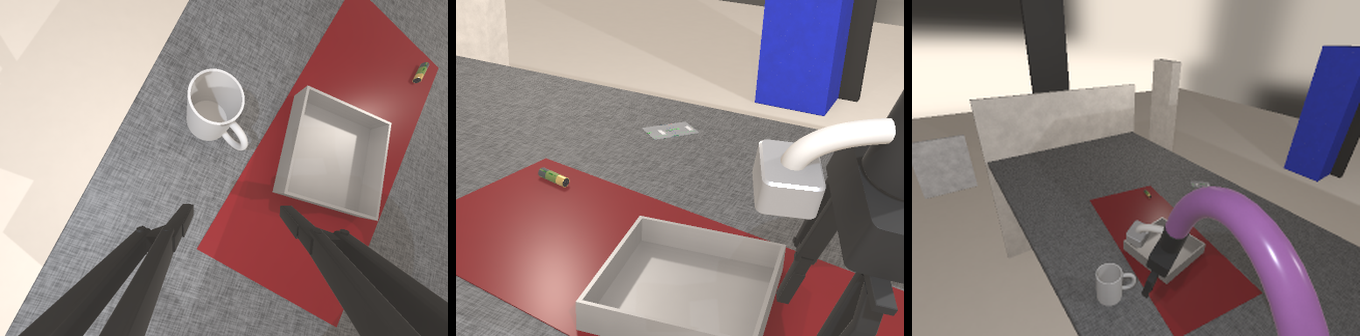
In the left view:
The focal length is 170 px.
In three-dimensional space, how far apart are the spot at (221,76) and the battery seen at (421,73) in inches? Number only.
18.7
Estimate how far from the lens the tray seen at (333,155) is. (in inches) Number only.
12.6
From the camera's point of view, is the battery seen at (421,73) or the spot at (313,325) farther away?
battery seen at (421,73)
So how far away from us is the mug seen at (216,107) in this picture in inches? Number only.
10.8
Distance between the mug seen at (216,107) and the tray seen at (333,155) please
(in inches) Number only.
9.1
how far is the spot at (175,44) from the spot at (11,199) in real life
(in inches) Number only.
39.1
